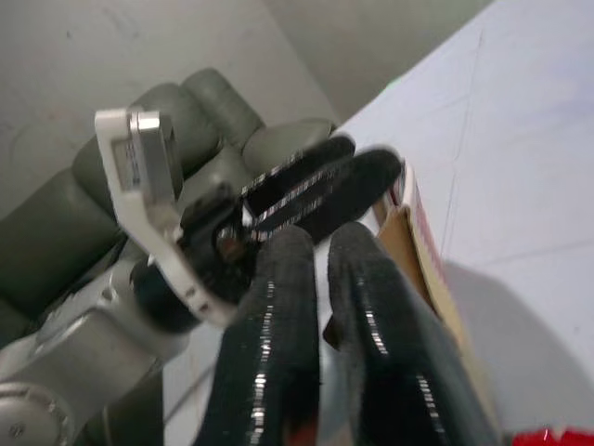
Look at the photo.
<question>Point (158, 126): more than 70 mm from the lens or not?
(A) No (B) Yes</question>
<answer>(B) Yes</answer>
<question>Point (553, 206): more than 100 mm from the lens or not?
(A) Yes (B) No</question>
<answer>(A) Yes</answer>
<question>Point (578, 408): more than 300 mm from the lens or not?
(A) Yes (B) No</question>
<answer>(B) No</answer>
<question>Point (430, 163): more than 230 mm from the lens or not?
(A) No (B) Yes</question>
<answer>(B) Yes</answer>
<question>Point (579, 353): more than 80 mm from the lens or not?
(A) Yes (B) No</question>
<answer>(A) Yes</answer>
<question>Point (196, 203): more than 80 mm from the lens or not?
(A) Yes (B) No</question>
<answer>(A) Yes</answer>
<question>i need the depth for point (488, 198)
(A) 126 mm (B) 477 mm (C) 929 mm (D) 245 mm</question>
<answer>(D) 245 mm</answer>
<question>How far would I have to move to get from point (158, 126) to point (579, 353) in a straight line?
(A) 194 mm (B) 89 mm</question>
<answer>(A) 194 mm</answer>
